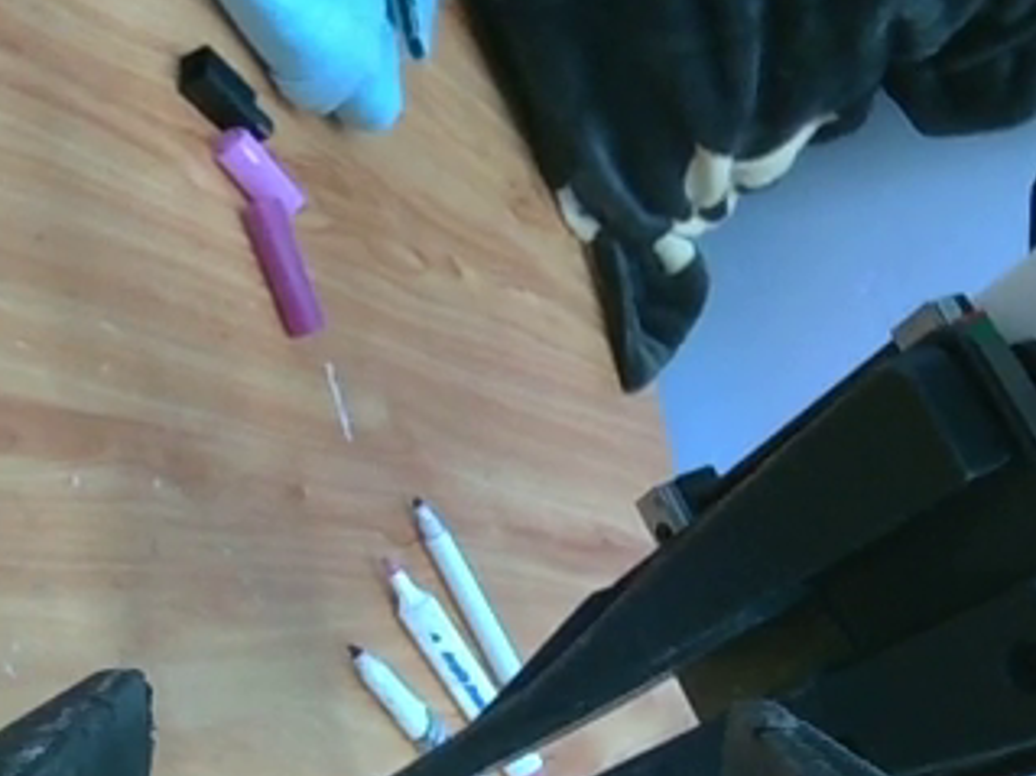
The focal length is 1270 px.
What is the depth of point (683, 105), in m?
0.60
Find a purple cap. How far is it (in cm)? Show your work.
Location: (271, 228)
Opposite edges: (261, 199), (304, 332)
Size in pixels = √((304 - 261)² + (332 - 199)²) = 140 px
True size ≈ 4.1 cm
Distance = focal length × true size / size in pixels = 1270 × 4.1 / 140 = 37.2 cm
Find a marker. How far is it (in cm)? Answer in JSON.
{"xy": [423, 615], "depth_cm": 41.2}
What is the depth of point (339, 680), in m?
0.38
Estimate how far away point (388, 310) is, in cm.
45.8
